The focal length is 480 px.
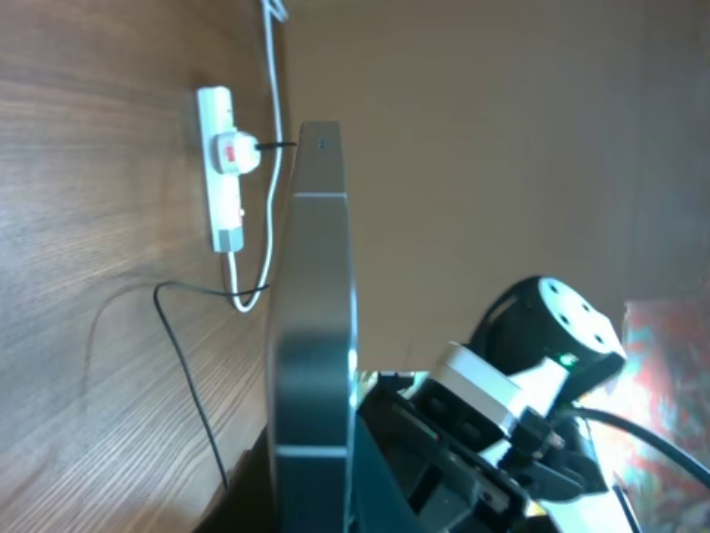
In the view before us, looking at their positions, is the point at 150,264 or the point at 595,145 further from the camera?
the point at 595,145

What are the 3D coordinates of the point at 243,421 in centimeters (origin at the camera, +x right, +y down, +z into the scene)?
(-16.4, 22.6, 68.9)

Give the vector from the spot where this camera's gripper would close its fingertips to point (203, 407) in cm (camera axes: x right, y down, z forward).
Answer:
(-17.5, 13.6, 46.9)

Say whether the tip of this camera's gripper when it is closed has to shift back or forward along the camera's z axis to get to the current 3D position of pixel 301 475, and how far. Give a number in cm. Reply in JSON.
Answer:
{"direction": "back", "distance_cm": 3.8}

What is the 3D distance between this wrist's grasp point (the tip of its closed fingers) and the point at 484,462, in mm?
191

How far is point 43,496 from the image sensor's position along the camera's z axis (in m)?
0.318

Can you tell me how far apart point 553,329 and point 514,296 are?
3.7cm

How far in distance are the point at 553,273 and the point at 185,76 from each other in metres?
0.743

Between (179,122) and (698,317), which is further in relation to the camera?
(698,317)

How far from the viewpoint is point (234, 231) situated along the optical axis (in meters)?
0.606

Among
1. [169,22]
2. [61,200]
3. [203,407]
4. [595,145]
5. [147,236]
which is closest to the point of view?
[61,200]

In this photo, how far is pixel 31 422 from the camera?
12.12 inches

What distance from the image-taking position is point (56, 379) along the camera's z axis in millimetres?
331

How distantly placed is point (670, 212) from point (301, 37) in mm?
745

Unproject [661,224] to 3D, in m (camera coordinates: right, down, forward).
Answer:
(0.551, -0.076, 0.901)

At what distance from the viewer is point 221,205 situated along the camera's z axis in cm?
58.6

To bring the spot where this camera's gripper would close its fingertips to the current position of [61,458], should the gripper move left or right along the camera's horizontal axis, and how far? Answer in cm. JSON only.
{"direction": "left", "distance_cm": 20.8}

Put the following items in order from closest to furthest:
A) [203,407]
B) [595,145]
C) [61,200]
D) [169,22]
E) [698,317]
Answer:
[61,200] < [169,22] < [203,407] < [595,145] < [698,317]

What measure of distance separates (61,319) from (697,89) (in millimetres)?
998

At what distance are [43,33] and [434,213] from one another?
2.400ft

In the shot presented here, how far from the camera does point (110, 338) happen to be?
39.2cm

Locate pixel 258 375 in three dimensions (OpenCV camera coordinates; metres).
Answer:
(-0.155, 0.173, 0.755)

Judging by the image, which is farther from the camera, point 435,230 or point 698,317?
point 698,317

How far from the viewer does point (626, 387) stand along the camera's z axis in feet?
7.793

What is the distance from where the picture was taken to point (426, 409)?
0.260 meters

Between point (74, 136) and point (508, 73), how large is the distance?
756mm

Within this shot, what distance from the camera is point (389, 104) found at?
0.911 metres
